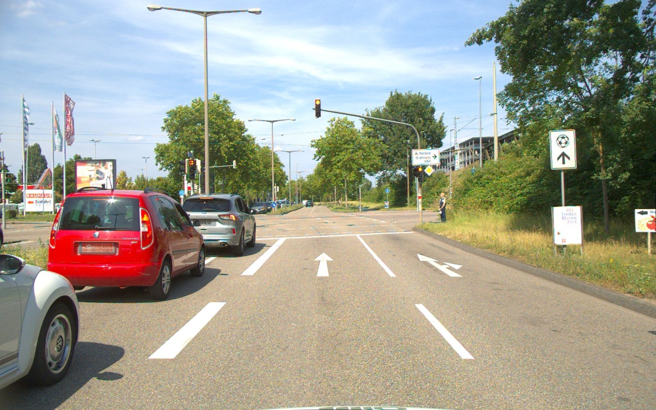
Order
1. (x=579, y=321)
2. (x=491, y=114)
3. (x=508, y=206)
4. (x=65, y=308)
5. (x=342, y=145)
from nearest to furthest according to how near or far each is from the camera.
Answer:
(x=65, y=308)
(x=579, y=321)
(x=508, y=206)
(x=491, y=114)
(x=342, y=145)

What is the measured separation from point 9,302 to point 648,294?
8.15 metres

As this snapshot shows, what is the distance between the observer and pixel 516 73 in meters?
17.3

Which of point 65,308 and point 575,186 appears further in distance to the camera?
point 575,186

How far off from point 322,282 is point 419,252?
263 inches

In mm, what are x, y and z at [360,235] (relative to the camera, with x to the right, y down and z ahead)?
(1147, 1378, 23307)

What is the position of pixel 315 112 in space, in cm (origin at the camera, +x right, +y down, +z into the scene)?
(-85, -419, 2708)

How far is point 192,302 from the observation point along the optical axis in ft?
26.9

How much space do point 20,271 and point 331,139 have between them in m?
74.8

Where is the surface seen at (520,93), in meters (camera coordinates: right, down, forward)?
(5.95, -3.28, 17.60)

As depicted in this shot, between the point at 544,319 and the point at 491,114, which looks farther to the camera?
the point at 491,114

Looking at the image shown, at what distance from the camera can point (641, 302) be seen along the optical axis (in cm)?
788

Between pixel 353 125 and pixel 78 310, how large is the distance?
7381 cm

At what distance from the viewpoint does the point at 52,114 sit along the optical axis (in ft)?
198

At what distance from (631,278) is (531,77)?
10178 millimetres

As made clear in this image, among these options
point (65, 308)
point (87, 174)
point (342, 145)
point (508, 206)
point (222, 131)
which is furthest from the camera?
point (342, 145)

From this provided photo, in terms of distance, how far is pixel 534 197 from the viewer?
23819mm

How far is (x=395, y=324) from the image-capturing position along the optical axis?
22.8 ft

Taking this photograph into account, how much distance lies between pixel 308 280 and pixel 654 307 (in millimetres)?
5796

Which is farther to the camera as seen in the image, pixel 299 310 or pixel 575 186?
pixel 575 186

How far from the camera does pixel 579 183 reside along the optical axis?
76.0ft

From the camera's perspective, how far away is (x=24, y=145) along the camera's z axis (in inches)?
2207

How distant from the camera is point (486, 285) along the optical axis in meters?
10.1
